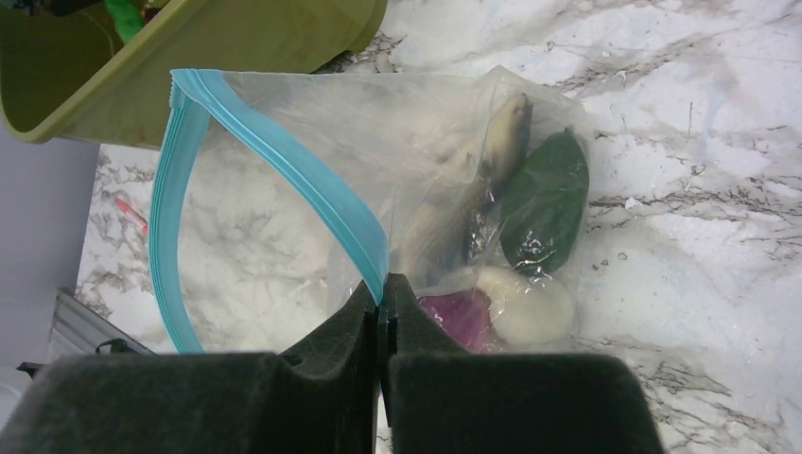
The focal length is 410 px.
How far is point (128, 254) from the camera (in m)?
0.578
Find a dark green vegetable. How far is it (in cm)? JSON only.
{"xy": [544, 199], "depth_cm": 26.6}
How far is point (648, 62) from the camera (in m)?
0.278
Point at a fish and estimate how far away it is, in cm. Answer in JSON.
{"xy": [449, 229], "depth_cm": 27.3}
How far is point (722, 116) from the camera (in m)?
0.257
